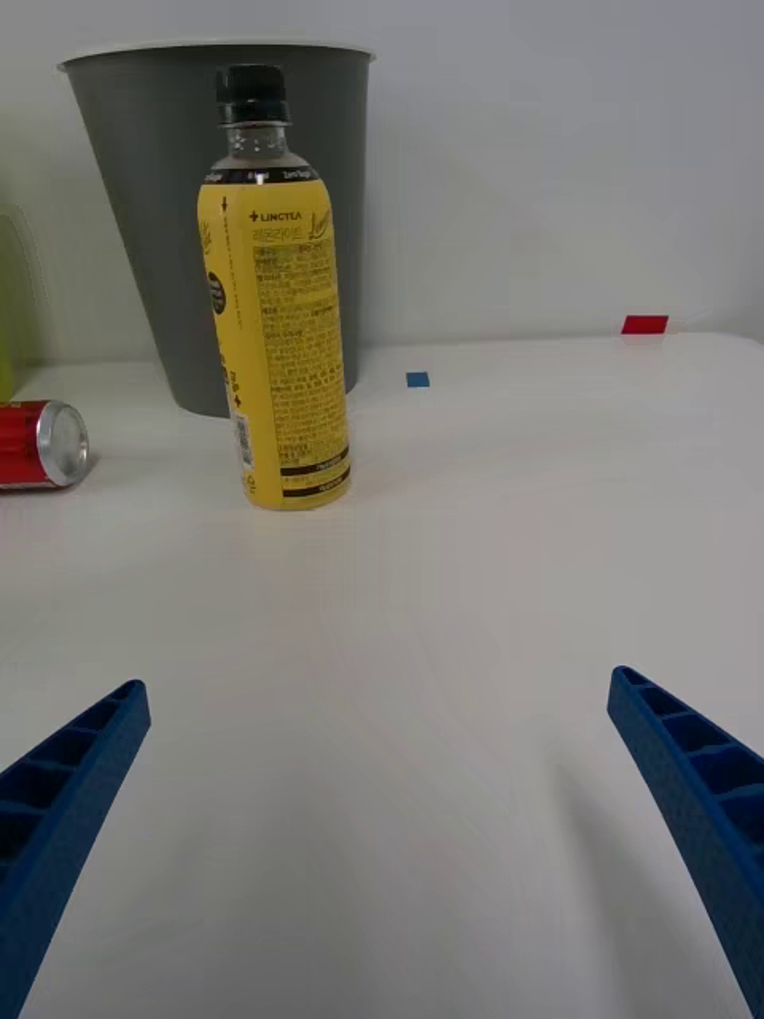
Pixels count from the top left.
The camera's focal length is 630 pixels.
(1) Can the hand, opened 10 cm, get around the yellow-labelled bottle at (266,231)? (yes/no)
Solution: yes
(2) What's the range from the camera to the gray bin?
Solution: 36.7 cm or so.
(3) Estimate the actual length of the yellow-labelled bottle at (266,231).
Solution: 20.4 cm.
